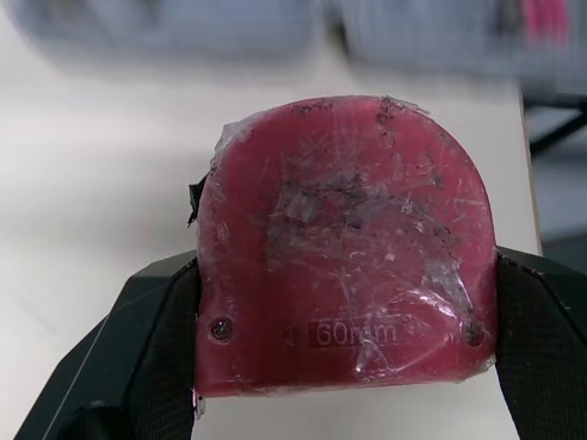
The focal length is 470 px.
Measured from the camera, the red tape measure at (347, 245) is nine centimetres away.
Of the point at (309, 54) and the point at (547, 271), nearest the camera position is the point at (547, 271).
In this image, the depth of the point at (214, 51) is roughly eighteen centimetres.
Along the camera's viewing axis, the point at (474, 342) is eight centimetres out.
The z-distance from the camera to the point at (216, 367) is eight centimetres.
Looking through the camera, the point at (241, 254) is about nine centimetres away.
